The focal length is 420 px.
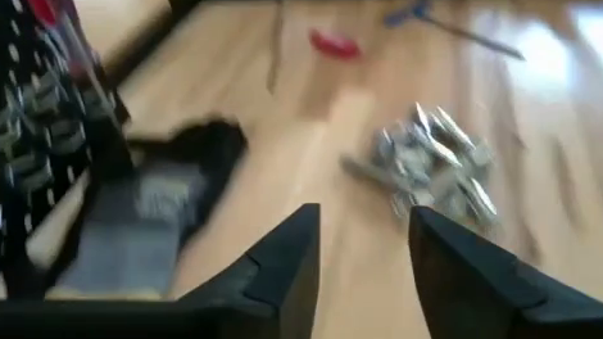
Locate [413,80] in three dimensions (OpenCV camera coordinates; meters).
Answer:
(0.117, -0.093, 0.425)

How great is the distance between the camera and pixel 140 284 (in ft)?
0.937

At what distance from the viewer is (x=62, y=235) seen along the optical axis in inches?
13.64

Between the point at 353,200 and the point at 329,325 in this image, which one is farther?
the point at 353,200

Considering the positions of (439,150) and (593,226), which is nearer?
(593,226)

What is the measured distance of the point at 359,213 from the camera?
12.57 inches

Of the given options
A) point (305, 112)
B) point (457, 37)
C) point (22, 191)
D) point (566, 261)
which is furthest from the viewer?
point (457, 37)

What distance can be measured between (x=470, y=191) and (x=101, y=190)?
11.25 inches

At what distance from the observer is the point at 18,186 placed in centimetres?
30.5

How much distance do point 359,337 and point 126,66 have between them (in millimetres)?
454

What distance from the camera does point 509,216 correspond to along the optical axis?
0.964ft

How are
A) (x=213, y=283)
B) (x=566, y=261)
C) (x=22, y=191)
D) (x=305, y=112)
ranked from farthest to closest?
(x=305, y=112)
(x=22, y=191)
(x=566, y=261)
(x=213, y=283)

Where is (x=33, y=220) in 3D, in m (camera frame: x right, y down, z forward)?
(-0.206, 0.039, 0.326)

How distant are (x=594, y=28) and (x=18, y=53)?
548mm

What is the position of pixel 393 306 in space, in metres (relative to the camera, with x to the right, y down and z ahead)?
(0.059, 0.087, 0.265)

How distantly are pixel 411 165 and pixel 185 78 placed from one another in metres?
0.308

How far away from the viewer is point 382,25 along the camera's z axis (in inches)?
20.34

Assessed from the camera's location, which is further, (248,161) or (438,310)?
(248,161)

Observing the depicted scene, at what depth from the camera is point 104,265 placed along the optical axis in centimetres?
29.7

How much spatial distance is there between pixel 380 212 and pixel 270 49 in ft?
0.955

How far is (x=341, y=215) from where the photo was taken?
321mm

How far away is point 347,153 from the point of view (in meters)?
0.368

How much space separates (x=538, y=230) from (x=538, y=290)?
257mm
